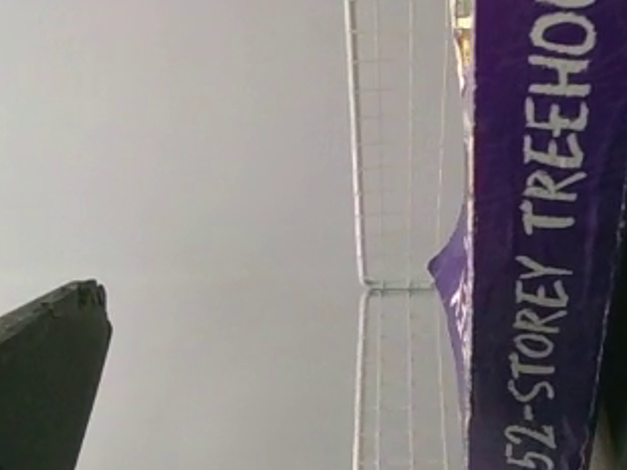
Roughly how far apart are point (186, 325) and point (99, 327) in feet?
1.64

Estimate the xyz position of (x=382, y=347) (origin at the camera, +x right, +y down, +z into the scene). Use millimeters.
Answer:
(31, 50, 389)

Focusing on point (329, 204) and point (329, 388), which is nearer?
point (329, 204)

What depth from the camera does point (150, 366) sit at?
26.80 inches

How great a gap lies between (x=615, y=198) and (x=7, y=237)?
21.28 inches

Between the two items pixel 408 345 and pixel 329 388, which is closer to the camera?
pixel 408 345

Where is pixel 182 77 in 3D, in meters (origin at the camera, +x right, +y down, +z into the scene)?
(-0.071, -0.088, 0.490)

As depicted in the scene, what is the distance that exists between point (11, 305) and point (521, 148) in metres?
0.59

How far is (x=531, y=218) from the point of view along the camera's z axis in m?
0.10

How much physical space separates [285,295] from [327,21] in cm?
22.2

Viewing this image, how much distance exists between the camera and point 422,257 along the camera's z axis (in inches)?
15.61

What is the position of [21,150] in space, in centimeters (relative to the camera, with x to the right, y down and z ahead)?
(-17.2, -5.1, 53.4)

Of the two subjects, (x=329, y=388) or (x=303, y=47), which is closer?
(x=303, y=47)

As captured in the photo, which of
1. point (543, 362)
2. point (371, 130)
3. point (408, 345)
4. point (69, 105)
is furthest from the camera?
point (69, 105)

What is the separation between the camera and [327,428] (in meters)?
0.73

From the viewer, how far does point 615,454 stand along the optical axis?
13.6 centimetres

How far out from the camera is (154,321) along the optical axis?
2.109ft

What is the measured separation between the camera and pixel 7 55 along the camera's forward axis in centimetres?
48.7

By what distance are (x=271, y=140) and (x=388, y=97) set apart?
0.19 metres

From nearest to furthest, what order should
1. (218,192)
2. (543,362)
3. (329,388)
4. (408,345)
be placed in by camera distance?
(543,362) < (408,345) < (218,192) < (329,388)

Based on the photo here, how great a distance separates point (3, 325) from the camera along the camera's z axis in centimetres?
12.1

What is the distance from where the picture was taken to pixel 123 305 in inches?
24.88

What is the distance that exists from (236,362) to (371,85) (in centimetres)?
38.0
